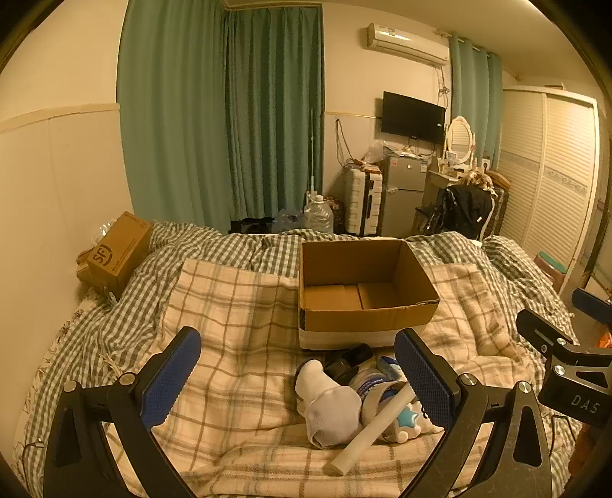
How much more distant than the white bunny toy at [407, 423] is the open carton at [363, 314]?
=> approx. 10.9 cm
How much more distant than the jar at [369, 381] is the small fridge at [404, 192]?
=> approx. 161.0 cm
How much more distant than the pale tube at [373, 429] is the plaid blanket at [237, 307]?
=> approx. 25.0 cm
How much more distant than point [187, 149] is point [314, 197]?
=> approx. 57.0 cm
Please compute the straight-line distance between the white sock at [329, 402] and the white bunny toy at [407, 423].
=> approx. 9.8 cm
